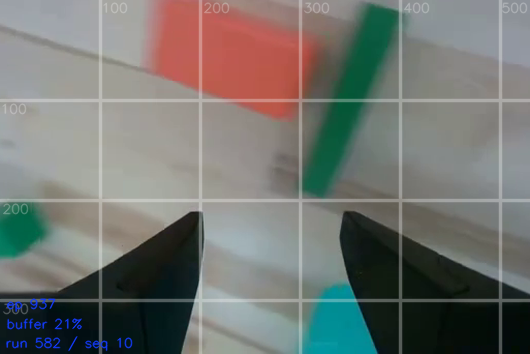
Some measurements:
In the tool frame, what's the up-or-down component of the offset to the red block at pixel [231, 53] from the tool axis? 53 millimetres up
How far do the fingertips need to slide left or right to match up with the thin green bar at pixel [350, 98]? 28 millimetres to the right
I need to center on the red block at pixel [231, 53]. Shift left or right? left
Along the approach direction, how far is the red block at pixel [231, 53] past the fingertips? around 31 millimetres
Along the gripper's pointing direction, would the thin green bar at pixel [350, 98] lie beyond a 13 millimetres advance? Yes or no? yes
